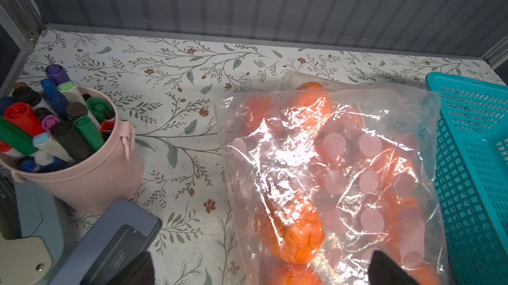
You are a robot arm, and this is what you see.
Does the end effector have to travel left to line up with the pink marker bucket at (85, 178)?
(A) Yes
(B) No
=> A
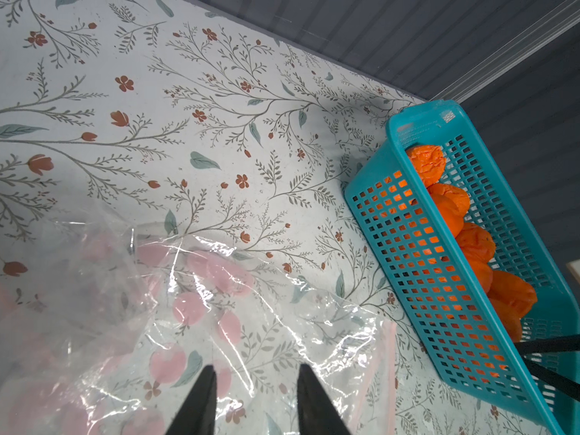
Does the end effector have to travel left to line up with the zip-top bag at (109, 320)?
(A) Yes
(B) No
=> A
